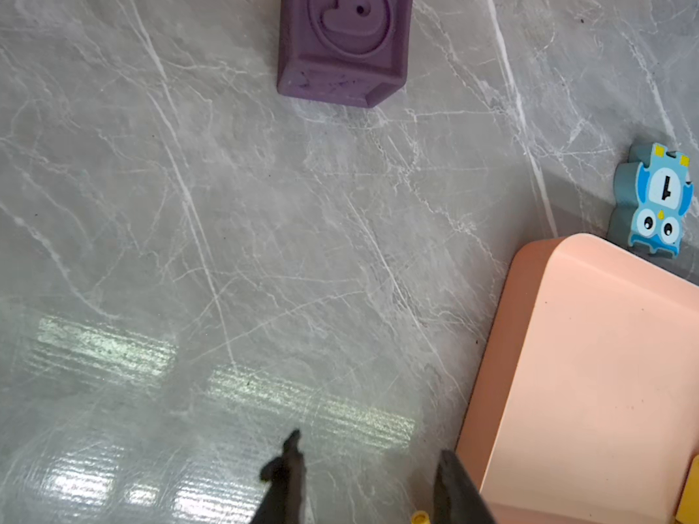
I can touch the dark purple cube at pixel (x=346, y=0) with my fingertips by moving one centimetre left, eight centimetres up and fifteen centimetres forward.
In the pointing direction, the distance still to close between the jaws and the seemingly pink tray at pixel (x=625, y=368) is eighteen centimetres.
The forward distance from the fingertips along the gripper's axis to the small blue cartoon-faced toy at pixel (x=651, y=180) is twenty-two centimetres.
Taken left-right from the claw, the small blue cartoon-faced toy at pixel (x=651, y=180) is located nineteen centimetres right.
